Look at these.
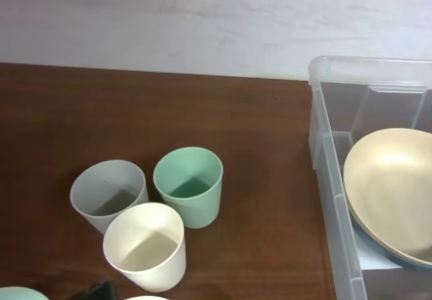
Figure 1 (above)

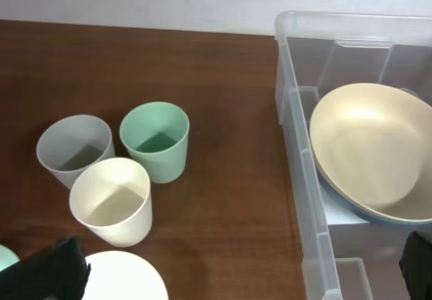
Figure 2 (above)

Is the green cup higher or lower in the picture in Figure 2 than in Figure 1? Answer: higher
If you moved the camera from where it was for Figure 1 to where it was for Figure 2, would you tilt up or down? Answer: down
